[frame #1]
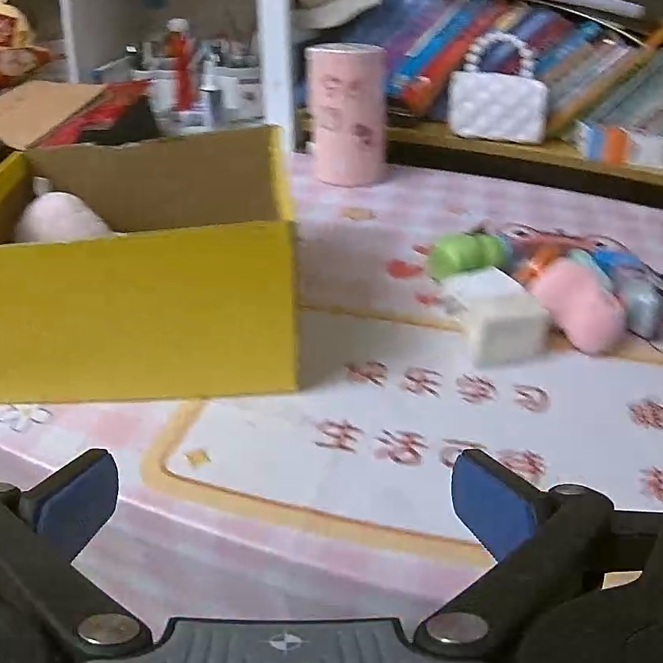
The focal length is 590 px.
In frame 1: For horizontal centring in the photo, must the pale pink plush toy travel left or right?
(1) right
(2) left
2

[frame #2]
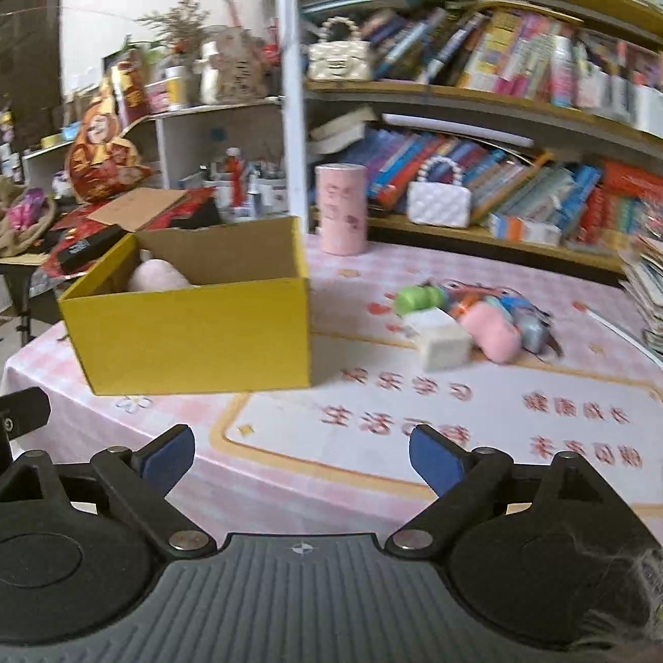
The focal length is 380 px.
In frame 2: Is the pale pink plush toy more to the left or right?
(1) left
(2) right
2

